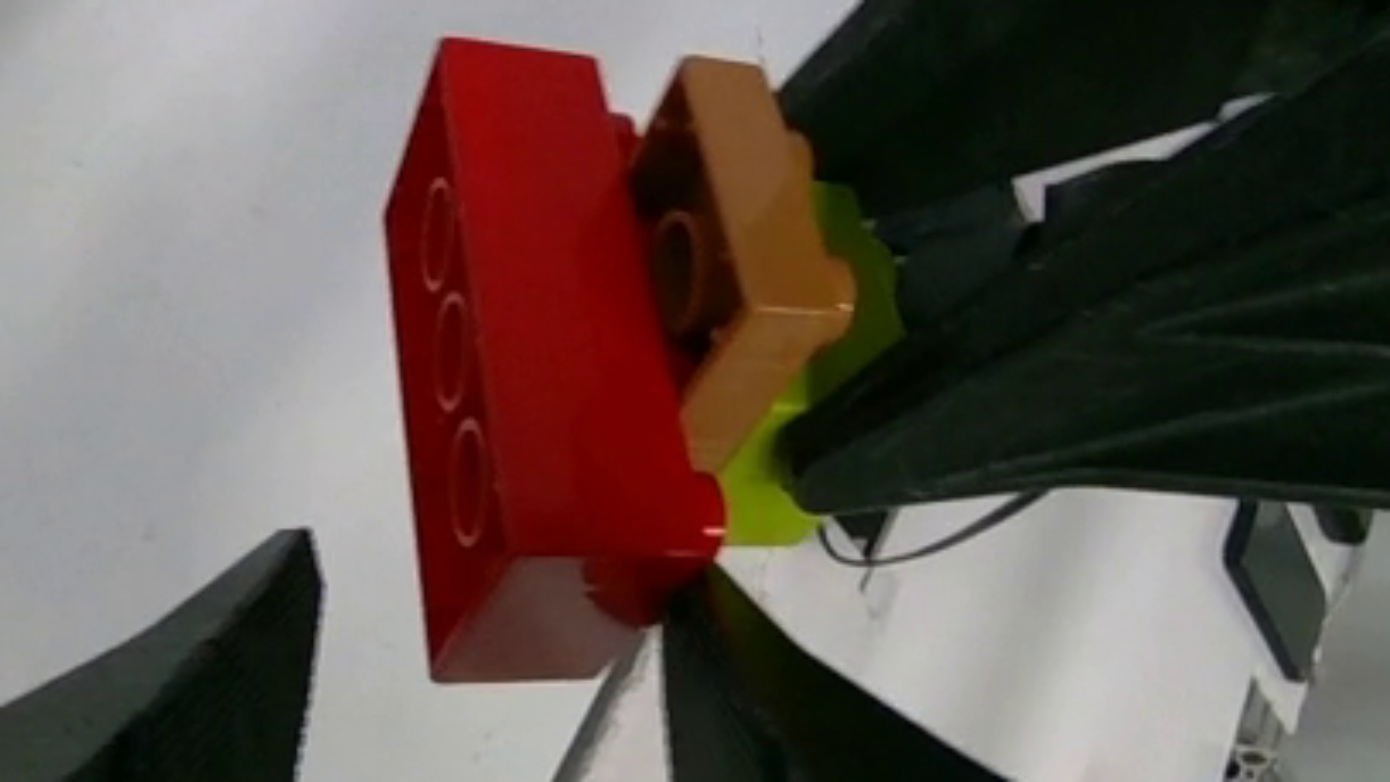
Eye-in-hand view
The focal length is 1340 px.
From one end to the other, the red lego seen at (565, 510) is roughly 2.7 inches.
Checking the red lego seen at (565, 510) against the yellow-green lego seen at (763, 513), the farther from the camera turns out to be the yellow-green lego.
